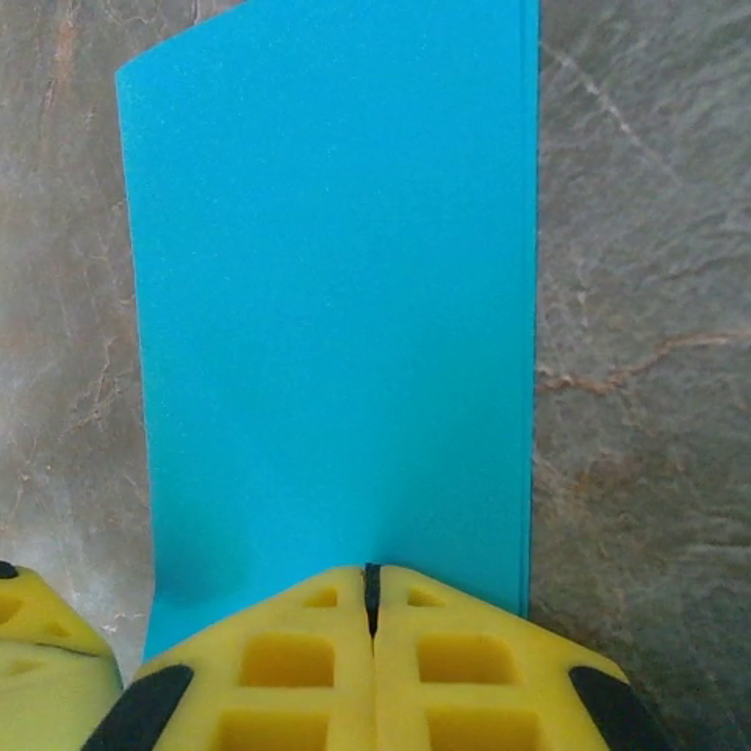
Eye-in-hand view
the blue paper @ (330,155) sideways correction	Left 0.8 centimeters.
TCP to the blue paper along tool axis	2.4 centimeters.
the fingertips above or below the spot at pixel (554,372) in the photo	Below.
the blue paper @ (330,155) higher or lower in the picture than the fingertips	Higher.
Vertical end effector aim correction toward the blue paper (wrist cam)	Up.
